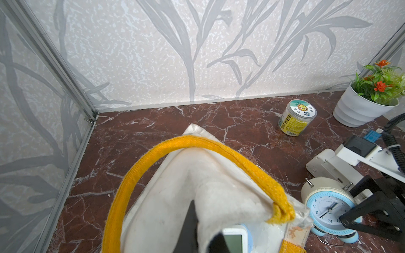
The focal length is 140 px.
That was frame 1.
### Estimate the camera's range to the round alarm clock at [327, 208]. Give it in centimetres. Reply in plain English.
The camera depth at the round alarm clock at [327, 208] is 27.8 centimeters.

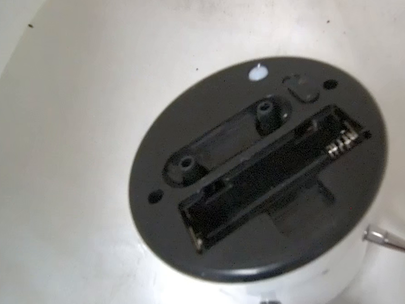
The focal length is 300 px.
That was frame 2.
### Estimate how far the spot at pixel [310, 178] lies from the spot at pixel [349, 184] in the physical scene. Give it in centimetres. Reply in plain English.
The straight-line distance between the spot at pixel [349, 184] and the spot at pixel [310, 178] is 1.1 centimeters.

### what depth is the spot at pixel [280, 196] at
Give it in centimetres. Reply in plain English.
Along the camera's viewing axis, the spot at pixel [280, 196] is 8.8 centimeters out.

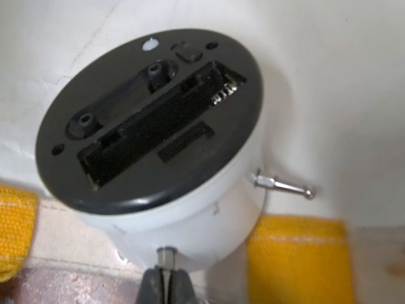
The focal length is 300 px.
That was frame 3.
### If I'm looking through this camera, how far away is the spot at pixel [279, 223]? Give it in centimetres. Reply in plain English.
Relative to the camera, the spot at pixel [279, 223] sits at a depth of 11.8 centimeters.

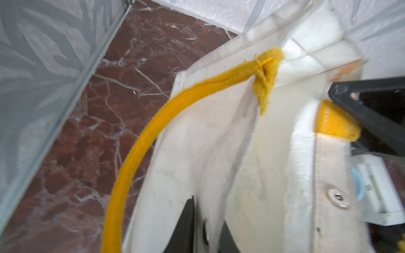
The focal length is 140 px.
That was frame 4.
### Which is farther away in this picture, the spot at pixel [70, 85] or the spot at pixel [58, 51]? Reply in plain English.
Comparing how far the spot at pixel [70, 85] and the spot at pixel [58, 51] are from the camera, the farther is the spot at pixel [70, 85].

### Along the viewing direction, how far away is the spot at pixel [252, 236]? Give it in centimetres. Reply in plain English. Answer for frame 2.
The estimated depth of the spot at pixel [252, 236] from the camera is 8.6 centimeters.

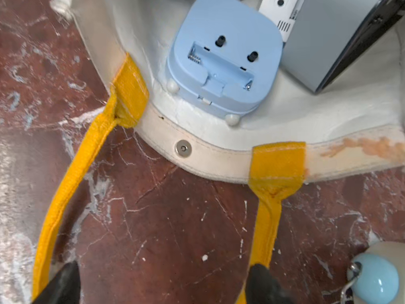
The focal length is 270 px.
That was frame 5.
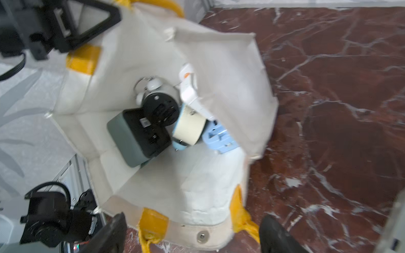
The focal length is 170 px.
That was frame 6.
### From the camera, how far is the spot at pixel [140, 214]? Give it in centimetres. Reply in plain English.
The distance from the camera to the spot at pixel [140, 214] is 23.8 centimeters.

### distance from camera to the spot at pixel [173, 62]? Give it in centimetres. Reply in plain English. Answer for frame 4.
The distance between the lens and the spot at pixel [173, 62] is 37.3 centimeters.

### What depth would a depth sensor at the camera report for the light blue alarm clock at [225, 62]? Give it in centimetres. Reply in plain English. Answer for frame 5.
The light blue alarm clock at [225, 62] sits 22.1 centimeters from the camera.

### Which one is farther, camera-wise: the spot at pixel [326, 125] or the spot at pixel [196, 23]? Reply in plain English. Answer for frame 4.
Given the spot at pixel [326, 125] and the spot at pixel [196, 23], the farther one from the lens is the spot at pixel [196, 23].

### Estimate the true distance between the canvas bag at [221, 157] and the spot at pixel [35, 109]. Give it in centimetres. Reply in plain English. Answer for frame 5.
The real-world distance between the canvas bag at [221, 157] and the spot at pixel [35, 109] is approximately 16.3 centimeters.

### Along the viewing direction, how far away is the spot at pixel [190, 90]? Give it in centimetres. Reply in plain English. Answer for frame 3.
The image puts the spot at pixel [190, 90] at a depth of 10.2 centimeters.

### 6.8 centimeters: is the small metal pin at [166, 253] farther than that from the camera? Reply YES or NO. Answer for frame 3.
YES

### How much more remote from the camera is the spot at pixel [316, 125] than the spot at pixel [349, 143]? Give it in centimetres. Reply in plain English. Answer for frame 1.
Along the optical axis, the spot at pixel [316, 125] is offset behind the spot at pixel [349, 143] by 28.6 centimeters.

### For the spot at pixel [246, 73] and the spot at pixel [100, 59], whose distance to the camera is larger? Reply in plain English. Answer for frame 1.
For the spot at pixel [246, 73] versus the spot at pixel [100, 59], the deeper object is the spot at pixel [246, 73].

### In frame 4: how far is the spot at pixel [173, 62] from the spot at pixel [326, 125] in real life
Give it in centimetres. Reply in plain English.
Measured in 3D, the distance from the spot at pixel [326, 125] to the spot at pixel [173, 62] is 34.4 centimeters.

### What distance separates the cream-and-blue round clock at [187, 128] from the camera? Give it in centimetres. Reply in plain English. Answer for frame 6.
The camera sees the cream-and-blue round clock at [187, 128] at a depth of 32.4 centimeters.

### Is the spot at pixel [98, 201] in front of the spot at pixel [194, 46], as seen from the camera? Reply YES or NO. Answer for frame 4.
YES

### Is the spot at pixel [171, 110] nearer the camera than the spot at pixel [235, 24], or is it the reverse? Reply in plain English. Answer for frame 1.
Of the spot at pixel [171, 110] and the spot at pixel [235, 24], the shallower in depth is the spot at pixel [235, 24].

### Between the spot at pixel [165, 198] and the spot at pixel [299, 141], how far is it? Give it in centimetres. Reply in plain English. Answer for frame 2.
The spot at pixel [165, 198] lies at a distance from the spot at pixel [299, 141] of about 4.5 centimeters.

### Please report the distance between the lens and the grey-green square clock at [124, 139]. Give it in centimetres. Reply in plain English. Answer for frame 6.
From the lens, the grey-green square clock at [124, 139] is about 28.4 centimeters away.

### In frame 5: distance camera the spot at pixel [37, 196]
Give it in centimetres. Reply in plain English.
The camera sees the spot at pixel [37, 196] at a depth of 19.6 centimeters.

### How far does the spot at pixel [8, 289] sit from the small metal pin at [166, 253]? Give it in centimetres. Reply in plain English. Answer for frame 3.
The distance separating the small metal pin at [166, 253] and the spot at pixel [8, 289] is roughly 10.4 centimeters.

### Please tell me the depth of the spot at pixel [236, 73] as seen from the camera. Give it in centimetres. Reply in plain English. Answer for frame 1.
Seen from the camera, the spot at pixel [236, 73] lies at a depth of 56.0 centimeters.

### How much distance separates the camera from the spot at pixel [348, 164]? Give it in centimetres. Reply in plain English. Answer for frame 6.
The estimated depth of the spot at pixel [348, 164] from the camera is 26.4 centimeters.

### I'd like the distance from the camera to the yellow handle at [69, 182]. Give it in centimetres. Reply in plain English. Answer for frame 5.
Relative to the camera, the yellow handle at [69, 182] sits at a depth of 17.3 centimeters.

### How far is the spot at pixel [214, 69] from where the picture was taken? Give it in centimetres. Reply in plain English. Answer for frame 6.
Along the camera's viewing axis, the spot at pixel [214, 69] is 19.8 centimeters out.

